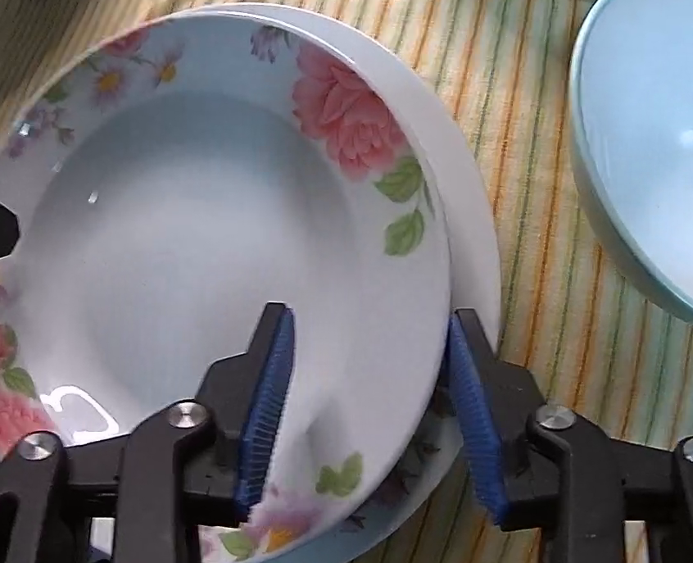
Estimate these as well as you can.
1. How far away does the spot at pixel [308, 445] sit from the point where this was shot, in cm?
13.5 centimeters.
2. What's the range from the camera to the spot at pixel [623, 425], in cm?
14.1 centimeters.
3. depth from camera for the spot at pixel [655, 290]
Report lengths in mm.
99 millimeters.
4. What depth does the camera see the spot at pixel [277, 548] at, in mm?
119 millimeters.
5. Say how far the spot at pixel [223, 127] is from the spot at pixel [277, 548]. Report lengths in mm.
132 millimeters.
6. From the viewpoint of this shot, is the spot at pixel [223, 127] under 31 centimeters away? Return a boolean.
True
